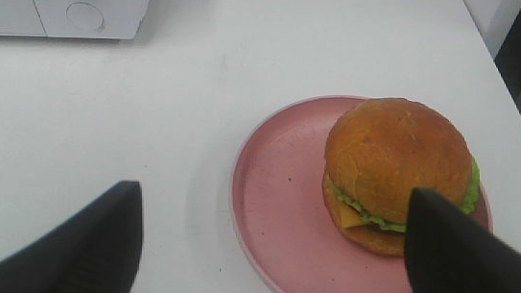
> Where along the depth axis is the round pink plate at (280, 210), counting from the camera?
around 38.6 centimeters
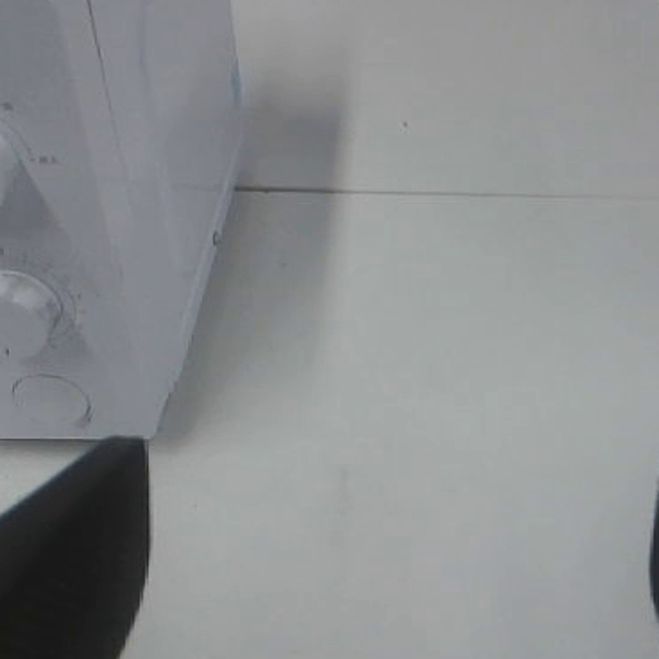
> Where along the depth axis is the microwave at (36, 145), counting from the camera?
around 34.6 centimeters
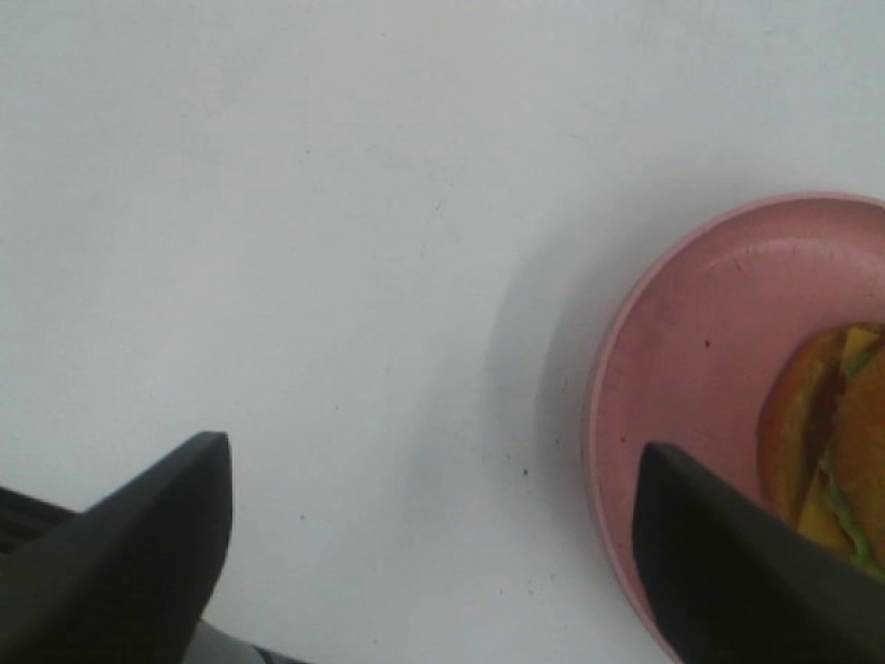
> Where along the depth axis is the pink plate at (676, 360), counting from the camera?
around 28.1 centimeters
